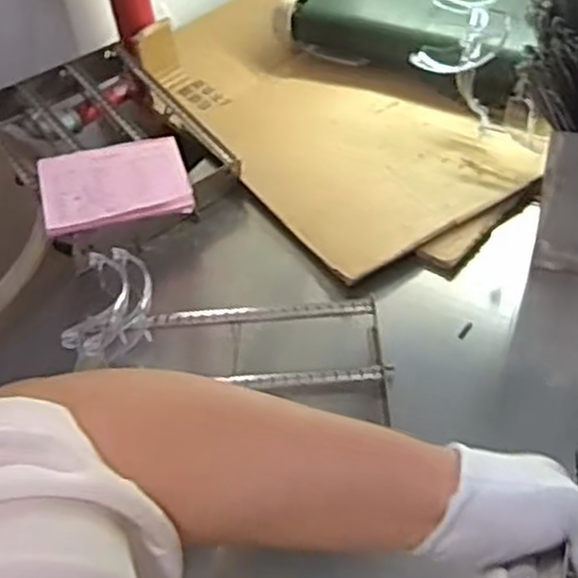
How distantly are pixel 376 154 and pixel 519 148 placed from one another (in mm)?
192

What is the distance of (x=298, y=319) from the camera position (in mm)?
836

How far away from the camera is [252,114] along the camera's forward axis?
1.140m

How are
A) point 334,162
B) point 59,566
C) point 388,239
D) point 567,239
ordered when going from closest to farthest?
point 59,566
point 567,239
point 388,239
point 334,162

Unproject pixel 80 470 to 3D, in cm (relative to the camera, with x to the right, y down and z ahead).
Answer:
(-8.8, 7.5, 33.8)

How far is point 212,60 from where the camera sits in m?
1.239

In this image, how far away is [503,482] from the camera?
1.304 feet

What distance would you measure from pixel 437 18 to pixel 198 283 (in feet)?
1.810

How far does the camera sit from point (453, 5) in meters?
1.095

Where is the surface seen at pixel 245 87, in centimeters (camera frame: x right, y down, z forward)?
(-7.0, -32.4, 118.9)

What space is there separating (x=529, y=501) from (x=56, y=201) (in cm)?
69.2

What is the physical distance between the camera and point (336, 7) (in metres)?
1.168

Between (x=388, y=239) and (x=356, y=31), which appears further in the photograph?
(x=356, y=31)

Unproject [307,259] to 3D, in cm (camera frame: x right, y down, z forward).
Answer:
(2.4, -3.8, 93.9)

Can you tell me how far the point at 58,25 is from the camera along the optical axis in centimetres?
116.3

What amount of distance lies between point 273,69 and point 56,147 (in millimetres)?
382

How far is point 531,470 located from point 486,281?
2.383ft

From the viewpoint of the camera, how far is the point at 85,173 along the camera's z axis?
96.1cm

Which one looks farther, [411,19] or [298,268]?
[411,19]

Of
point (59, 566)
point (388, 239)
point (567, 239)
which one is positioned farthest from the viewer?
point (388, 239)

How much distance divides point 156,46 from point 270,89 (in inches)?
7.34

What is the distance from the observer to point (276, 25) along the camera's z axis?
3.923ft

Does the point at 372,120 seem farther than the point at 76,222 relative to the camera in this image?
Yes
